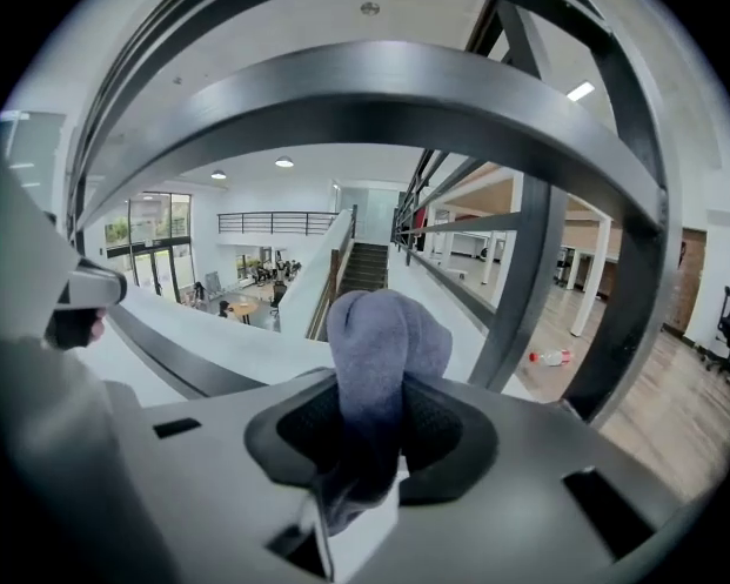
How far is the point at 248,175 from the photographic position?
6.06 m

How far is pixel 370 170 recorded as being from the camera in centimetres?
570.3

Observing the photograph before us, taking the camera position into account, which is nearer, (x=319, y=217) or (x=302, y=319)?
(x=302, y=319)

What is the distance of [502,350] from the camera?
242mm

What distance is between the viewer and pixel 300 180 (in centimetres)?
621.9

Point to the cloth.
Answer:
(387, 342)

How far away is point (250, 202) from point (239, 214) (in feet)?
2.63

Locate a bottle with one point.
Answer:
(553, 356)

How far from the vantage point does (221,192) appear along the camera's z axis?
6559mm

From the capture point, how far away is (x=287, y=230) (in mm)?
6844

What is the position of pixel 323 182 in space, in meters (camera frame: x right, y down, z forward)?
(-1.609, -4.233, 6.188)

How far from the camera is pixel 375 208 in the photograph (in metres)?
7.78

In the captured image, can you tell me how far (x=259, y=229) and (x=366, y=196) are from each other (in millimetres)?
5032

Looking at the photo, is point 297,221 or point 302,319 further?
point 297,221

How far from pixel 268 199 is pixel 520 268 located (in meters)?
8.65

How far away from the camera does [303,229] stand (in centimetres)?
677.5

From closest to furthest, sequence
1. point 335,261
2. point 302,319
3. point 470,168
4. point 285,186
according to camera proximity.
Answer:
1. point 470,168
2. point 302,319
3. point 335,261
4. point 285,186

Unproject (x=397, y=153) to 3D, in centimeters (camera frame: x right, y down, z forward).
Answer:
(116.0, -492.3, 531.3)

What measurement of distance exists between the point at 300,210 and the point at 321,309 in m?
4.85
